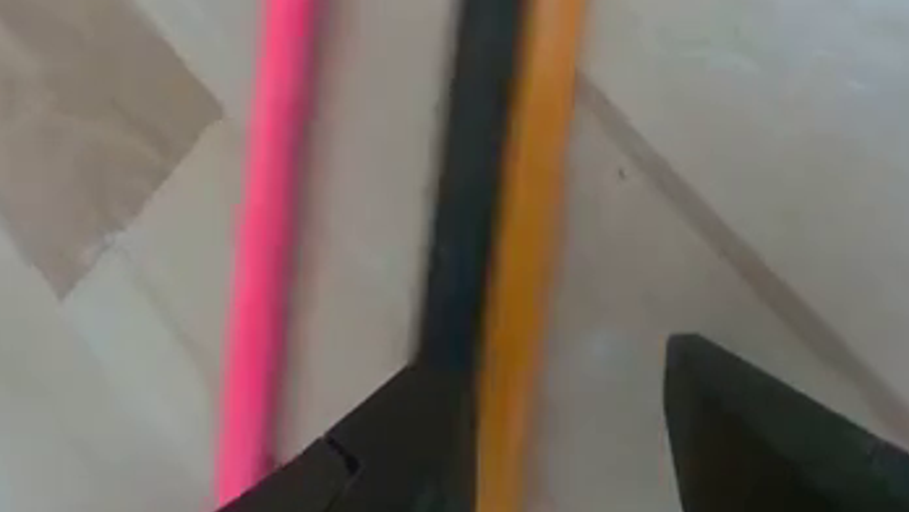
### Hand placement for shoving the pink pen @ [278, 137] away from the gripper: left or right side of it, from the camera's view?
right

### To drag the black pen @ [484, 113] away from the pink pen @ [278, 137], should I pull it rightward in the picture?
yes

